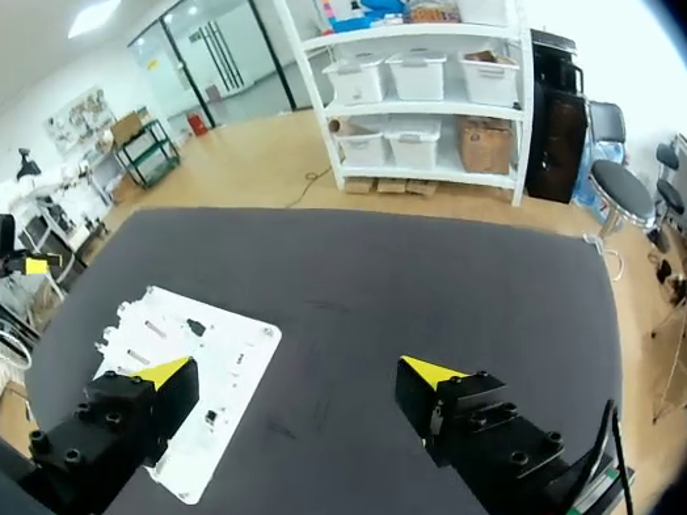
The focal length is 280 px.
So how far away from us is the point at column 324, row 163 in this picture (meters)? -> 1.903
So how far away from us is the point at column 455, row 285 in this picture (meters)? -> 0.328
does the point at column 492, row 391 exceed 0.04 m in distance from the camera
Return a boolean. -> true
